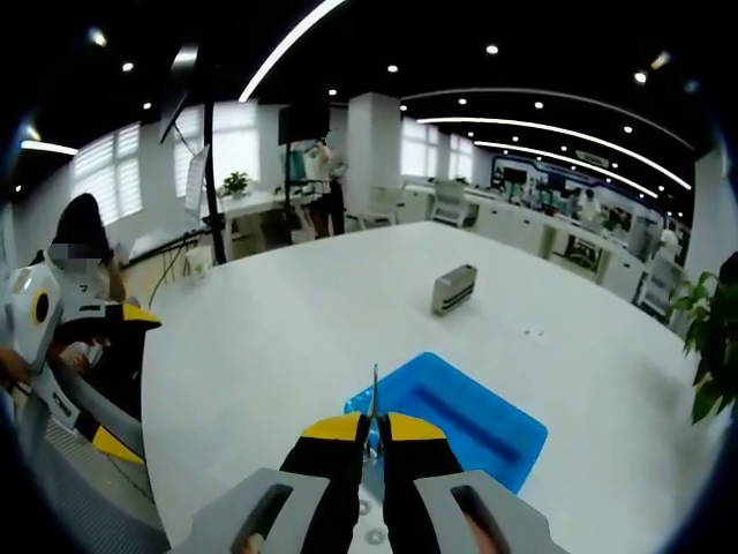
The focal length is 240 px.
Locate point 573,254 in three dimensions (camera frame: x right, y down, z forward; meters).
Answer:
(3.745, -0.761, 3.344)

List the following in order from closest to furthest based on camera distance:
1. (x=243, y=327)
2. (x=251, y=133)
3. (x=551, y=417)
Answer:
(x=551, y=417) → (x=243, y=327) → (x=251, y=133)

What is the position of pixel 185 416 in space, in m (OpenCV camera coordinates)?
(-0.229, 0.148, 0.207)

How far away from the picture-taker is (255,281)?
525 millimetres

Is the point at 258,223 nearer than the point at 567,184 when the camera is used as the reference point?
Yes

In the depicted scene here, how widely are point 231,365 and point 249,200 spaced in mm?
2348

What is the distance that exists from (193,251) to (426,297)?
1.852 ft

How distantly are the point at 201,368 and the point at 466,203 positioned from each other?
2.970 metres

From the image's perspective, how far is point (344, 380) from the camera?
0.961ft

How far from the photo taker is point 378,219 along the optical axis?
3.395 meters

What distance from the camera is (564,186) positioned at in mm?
3491

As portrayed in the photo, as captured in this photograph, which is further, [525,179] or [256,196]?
[525,179]

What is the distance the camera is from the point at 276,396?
0.856 feet

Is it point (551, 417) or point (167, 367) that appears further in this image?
point (167, 367)

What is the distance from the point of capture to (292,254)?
2.219 feet

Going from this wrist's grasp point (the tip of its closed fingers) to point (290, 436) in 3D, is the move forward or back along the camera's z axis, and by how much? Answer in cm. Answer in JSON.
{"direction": "forward", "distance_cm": 9.0}

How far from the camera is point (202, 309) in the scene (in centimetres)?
40.9

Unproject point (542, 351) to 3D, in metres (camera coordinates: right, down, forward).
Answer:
(0.291, 0.095, 0.335)

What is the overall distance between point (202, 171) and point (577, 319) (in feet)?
3.390

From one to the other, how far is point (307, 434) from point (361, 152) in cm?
442.2

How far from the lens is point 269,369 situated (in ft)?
0.978

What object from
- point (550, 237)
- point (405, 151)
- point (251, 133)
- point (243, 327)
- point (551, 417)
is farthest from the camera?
point (405, 151)

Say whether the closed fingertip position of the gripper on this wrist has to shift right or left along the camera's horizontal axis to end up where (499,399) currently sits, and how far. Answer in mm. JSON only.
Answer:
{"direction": "right", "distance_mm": 123}

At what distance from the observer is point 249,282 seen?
1.691 ft

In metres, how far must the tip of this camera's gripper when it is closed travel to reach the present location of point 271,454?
0.160

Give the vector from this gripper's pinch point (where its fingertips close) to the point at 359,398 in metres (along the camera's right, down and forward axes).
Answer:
(-0.016, 0.033, 0.086)

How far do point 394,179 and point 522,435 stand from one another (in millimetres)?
4680
